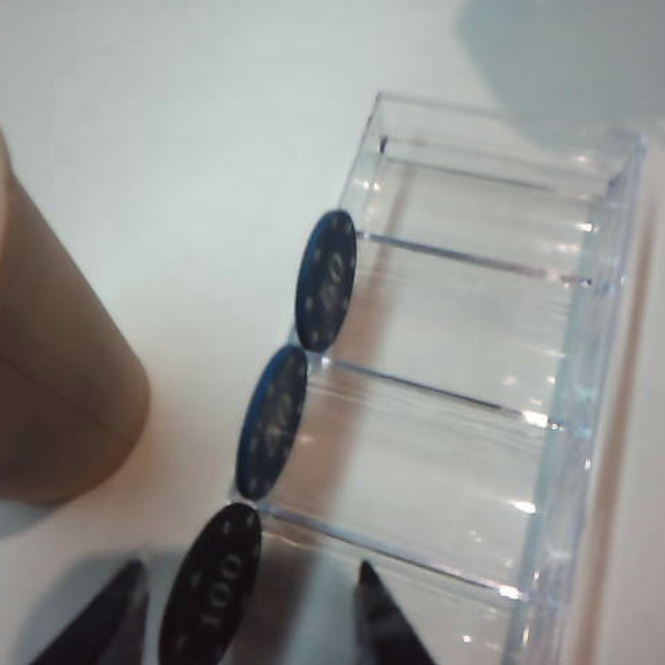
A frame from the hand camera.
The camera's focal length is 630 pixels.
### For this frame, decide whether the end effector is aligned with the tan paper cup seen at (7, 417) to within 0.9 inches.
Nope

